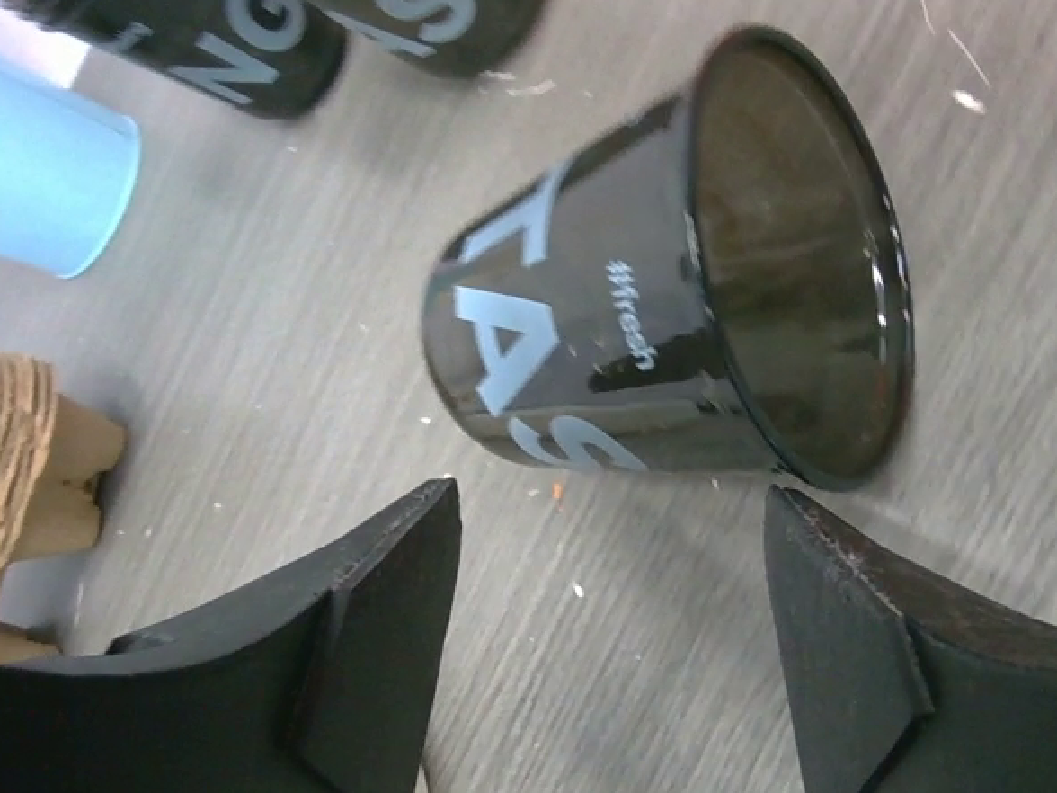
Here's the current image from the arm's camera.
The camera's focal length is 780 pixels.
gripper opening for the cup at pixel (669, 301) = 10.2 cm
